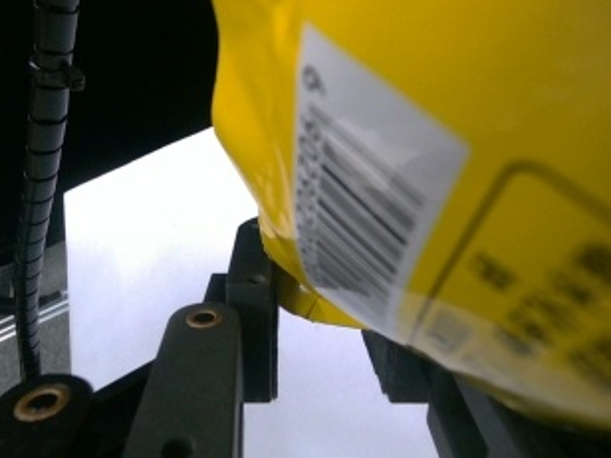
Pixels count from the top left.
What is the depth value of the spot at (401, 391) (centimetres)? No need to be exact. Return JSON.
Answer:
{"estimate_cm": 9}
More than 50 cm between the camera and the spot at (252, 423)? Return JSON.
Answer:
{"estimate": false}
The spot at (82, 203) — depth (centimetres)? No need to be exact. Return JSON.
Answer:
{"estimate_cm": 36}
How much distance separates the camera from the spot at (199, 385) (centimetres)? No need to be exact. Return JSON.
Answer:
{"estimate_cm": 6}
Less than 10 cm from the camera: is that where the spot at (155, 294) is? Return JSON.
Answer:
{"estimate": false}
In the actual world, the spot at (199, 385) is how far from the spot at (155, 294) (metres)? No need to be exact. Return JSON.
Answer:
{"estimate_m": 0.23}
